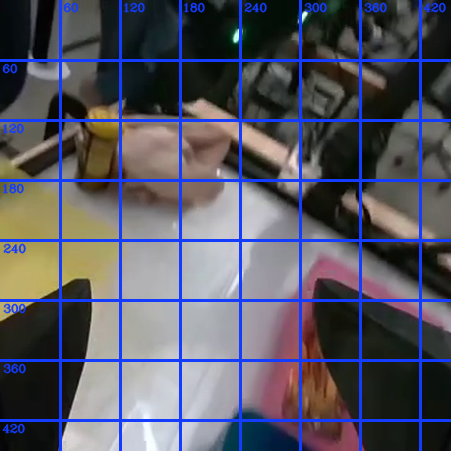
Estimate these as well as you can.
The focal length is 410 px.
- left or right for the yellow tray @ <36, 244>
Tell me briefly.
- Left!
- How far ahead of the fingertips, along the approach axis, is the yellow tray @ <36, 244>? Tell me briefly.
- About 34.3 cm along the axis.
